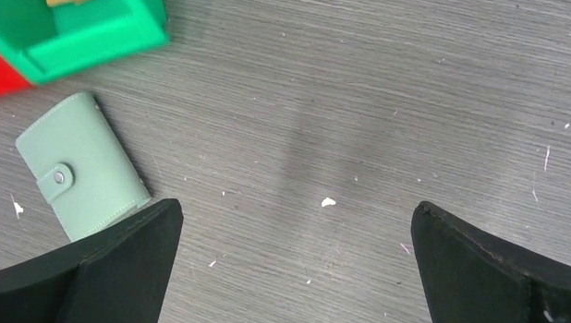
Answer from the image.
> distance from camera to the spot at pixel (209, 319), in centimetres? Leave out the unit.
32.4
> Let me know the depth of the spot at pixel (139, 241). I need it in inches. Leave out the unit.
4.6
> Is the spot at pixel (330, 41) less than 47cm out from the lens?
yes
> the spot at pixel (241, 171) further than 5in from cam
yes
